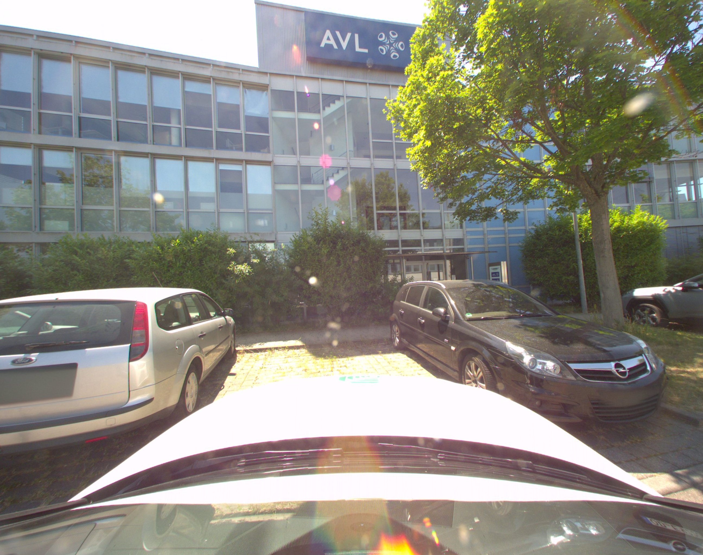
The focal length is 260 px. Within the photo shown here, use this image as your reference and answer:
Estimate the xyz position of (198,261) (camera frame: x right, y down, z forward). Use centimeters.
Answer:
(-452, -42, 751)

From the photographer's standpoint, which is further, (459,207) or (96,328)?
(459,207)

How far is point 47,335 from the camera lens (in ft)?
7.72

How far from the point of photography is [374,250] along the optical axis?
937 centimetres

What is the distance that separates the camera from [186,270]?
735 centimetres

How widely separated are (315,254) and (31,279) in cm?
799

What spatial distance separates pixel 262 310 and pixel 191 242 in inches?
112

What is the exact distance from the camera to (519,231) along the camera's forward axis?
46.7ft

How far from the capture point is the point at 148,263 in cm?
719

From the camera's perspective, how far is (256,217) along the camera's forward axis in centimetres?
1197

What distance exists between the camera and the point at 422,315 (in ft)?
14.5

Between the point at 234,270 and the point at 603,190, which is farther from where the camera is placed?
the point at 234,270

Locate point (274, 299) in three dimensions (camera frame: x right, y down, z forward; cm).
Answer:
(-235, 68, 757)

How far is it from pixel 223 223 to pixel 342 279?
676cm

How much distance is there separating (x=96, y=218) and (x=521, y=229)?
19627 millimetres

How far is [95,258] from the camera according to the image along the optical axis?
7395mm

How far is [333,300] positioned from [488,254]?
9.66 metres

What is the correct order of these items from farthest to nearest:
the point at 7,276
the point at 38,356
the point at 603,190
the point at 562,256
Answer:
the point at 562,256 → the point at 7,276 → the point at 603,190 → the point at 38,356

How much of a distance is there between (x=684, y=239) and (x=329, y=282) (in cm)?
1973

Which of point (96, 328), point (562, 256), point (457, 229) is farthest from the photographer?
point (457, 229)

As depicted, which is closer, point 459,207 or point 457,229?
point 459,207

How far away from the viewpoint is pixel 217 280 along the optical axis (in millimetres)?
7570

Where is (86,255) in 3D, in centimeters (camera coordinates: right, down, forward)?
(-756, -55, 738)
